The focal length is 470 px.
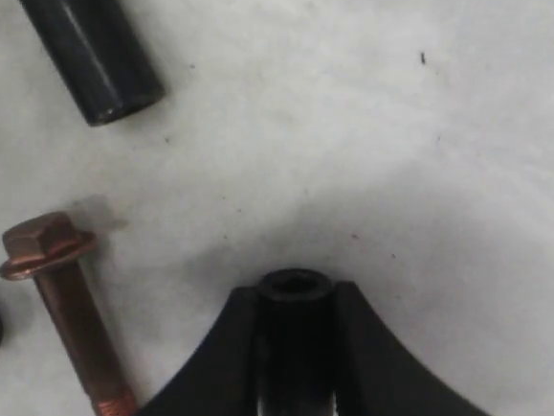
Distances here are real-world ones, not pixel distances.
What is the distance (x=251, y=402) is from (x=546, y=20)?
0.095m

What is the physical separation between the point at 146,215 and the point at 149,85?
0.030 m

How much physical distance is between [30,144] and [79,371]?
0.174ft

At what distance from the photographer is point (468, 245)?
0.108 metres

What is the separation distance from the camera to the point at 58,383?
12.3 cm

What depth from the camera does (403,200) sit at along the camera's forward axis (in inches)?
4.16

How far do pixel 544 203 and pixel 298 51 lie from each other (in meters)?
0.064

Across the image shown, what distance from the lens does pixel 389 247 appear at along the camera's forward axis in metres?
0.109

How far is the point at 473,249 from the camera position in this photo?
10.8 cm

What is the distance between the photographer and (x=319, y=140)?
10.2 centimetres

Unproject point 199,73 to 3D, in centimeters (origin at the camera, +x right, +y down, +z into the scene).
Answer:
(-1.6, -2.9, 9.9)

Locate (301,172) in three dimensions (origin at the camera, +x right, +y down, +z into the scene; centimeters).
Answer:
(0.6, -0.8, 10.5)

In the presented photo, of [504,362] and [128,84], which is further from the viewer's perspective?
[504,362]

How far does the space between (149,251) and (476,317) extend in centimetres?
7.9

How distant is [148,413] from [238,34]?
2.81 inches

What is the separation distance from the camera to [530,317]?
0.367ft

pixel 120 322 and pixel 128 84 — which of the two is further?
pixel 120 322

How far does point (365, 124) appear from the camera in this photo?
101 mm

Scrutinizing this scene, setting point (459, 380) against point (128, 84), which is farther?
point (459, 380)

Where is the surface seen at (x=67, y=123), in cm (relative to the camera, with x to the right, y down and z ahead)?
(-4.5, -1.8, 10.3)

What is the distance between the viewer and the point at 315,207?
107 millimetres
